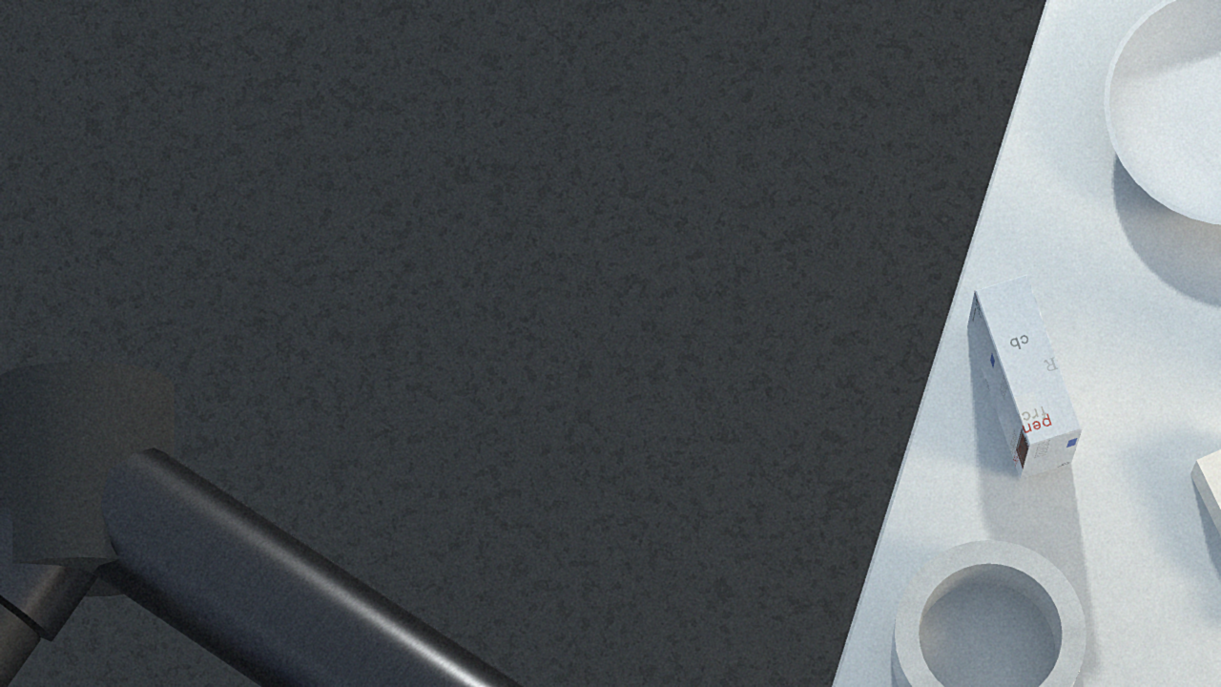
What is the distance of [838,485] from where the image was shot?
11.323 feet

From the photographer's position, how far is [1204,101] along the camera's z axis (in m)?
2.528

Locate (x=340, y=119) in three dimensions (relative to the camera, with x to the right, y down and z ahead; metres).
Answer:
(-0.211, -0.174, 3.537)

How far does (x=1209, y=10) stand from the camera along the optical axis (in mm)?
2525

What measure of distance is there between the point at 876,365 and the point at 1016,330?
105.4 cm

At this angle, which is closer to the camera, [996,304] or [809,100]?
[996,304]

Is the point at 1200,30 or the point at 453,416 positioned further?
the point at 453,416

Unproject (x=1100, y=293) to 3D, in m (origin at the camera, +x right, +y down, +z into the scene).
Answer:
(0.270, -0.028, 2.504)

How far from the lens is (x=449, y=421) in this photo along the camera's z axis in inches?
136.65

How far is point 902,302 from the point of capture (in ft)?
11.445

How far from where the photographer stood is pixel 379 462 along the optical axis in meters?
3.463

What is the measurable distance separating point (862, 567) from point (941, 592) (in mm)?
988

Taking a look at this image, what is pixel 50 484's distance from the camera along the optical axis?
6.927 ft

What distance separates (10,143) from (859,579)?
2.442 ft

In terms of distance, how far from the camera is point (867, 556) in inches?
135.28

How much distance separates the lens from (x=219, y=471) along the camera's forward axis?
3464 mm

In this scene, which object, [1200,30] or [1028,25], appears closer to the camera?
[1200,30]

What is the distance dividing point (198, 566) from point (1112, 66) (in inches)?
26.67

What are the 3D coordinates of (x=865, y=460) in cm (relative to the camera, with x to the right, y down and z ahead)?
(19.4, 8.9, 345.6)

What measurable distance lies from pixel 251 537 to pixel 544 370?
139.6 centimetres

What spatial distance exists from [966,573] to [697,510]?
1.023 metres
